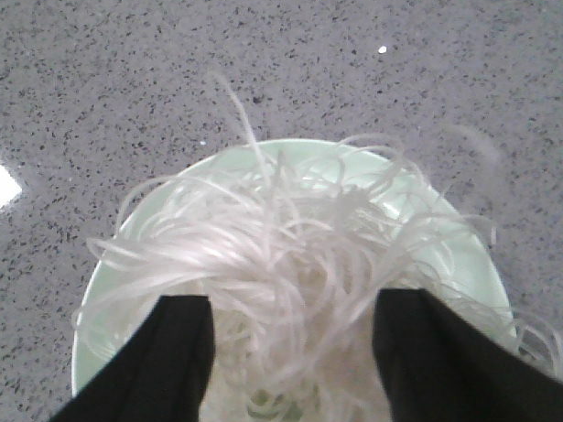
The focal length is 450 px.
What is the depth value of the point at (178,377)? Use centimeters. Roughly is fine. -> 8
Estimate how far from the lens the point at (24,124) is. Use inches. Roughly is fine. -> 10
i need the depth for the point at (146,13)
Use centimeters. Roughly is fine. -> 29
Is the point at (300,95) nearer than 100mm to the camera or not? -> no
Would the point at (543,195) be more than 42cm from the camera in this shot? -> no
